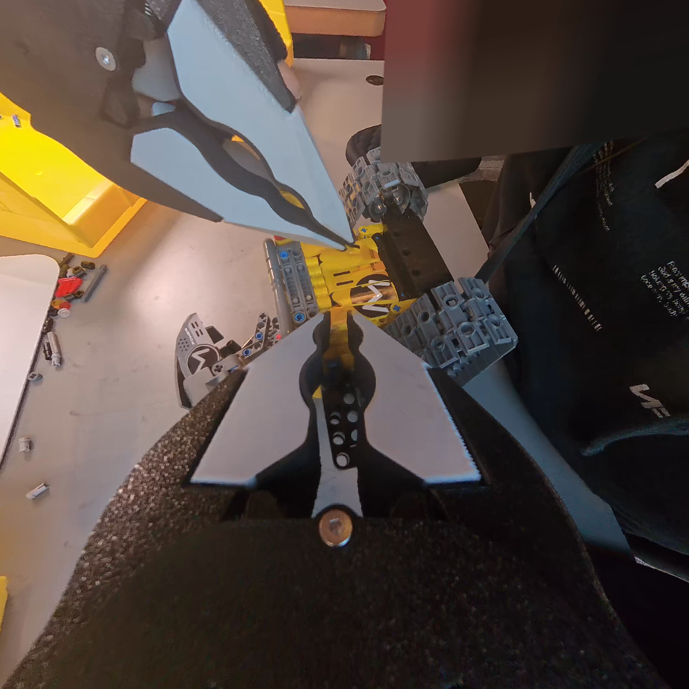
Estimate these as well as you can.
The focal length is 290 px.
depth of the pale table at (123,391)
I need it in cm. 23.4 centimeters
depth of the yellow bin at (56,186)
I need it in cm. 32.9 centimeters
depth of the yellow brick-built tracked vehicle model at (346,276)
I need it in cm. 17.7 centimeters
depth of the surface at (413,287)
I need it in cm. 16.7 centimeters
